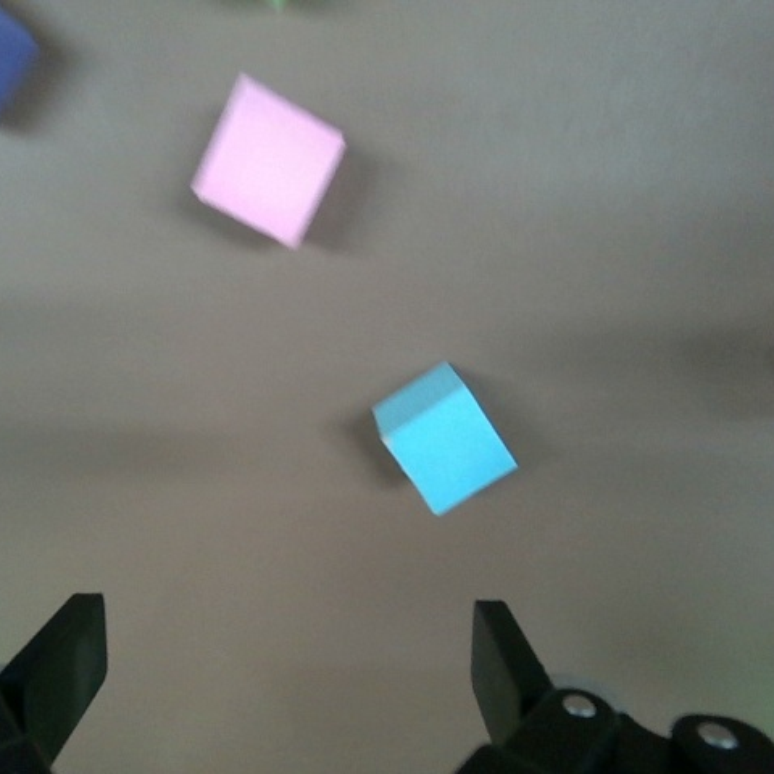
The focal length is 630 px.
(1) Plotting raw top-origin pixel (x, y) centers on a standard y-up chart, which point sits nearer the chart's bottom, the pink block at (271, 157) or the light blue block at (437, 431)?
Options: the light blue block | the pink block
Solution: the pink block
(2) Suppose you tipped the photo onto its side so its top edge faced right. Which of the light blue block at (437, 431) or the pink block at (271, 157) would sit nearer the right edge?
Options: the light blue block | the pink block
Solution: the pink block
